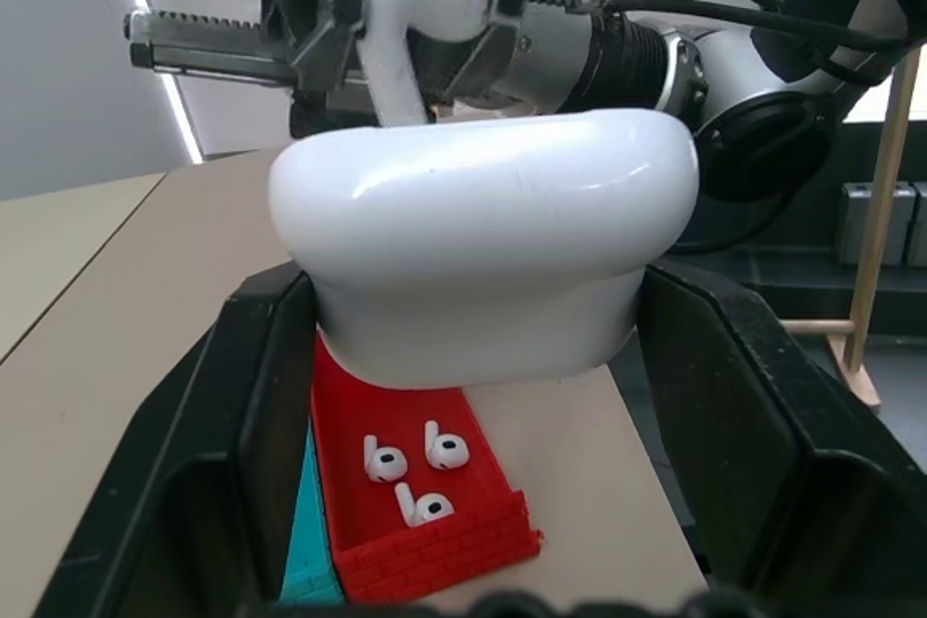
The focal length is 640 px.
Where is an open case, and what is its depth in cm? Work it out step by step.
Position in the image: (483, 236)
Edge pixels: (300, 266), (678, 237)
Span in the image = √((678 - 300)² + (266 - 237)²) = 379 px
Actual span ≈ 4.9 cm
Distance from the camera = focal length × actual span / span in the image = 640 × 4.9 / 379 = 8.3 cm
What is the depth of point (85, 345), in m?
0.41
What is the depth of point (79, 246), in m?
0.57
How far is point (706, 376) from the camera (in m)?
0.08
